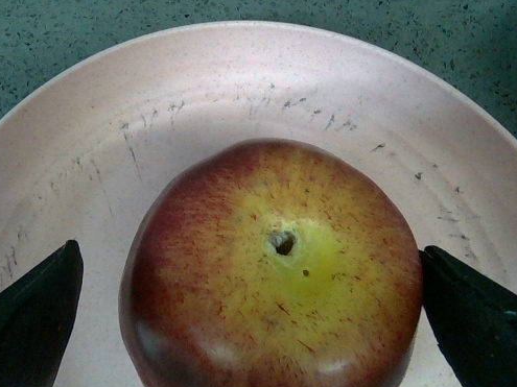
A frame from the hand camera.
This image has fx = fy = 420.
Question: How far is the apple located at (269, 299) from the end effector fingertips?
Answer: ~2.2 centimetres

